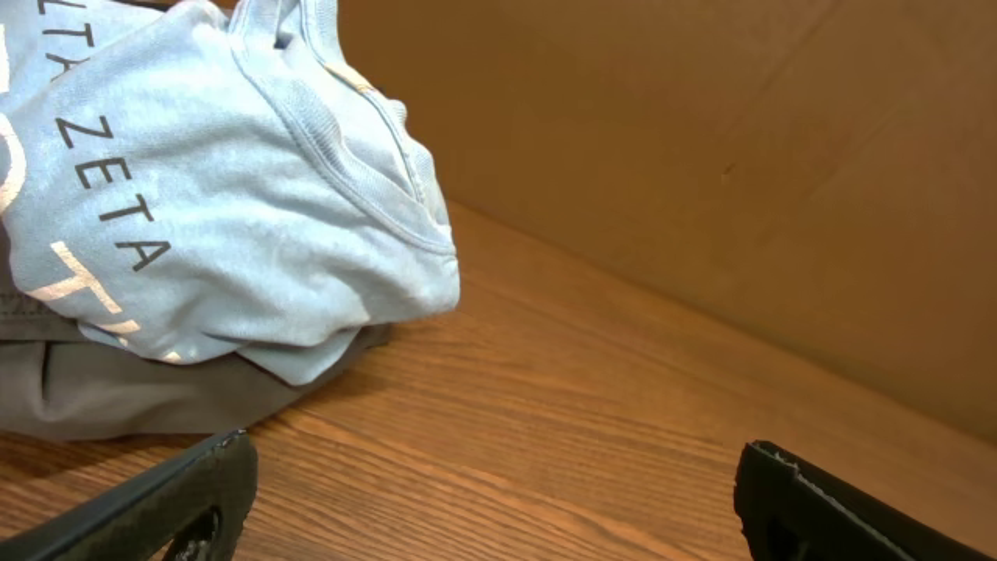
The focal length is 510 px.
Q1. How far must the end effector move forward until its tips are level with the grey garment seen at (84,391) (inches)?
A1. around 3.2 inches

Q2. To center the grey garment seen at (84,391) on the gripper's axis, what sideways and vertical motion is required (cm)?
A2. 15.6 centimetres to the left / 4.8 centimetres down

